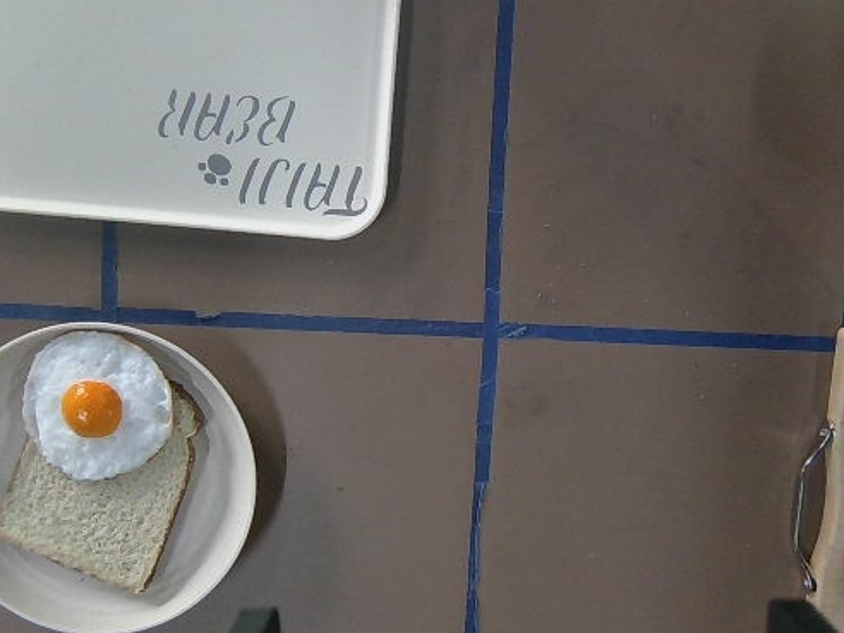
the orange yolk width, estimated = 1.3in
